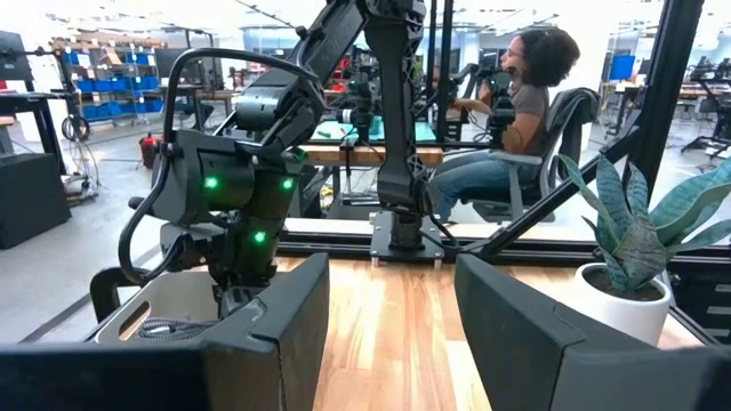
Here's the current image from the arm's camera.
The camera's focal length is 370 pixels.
Which direction, left or right, aligns the end effector with the teal plant? Return JSON.
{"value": "right"}
What is the depth gap between the gripper fingertips and the teal plant, along the approach direction only? Answer in cm. Return JSON.
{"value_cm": 26.1}
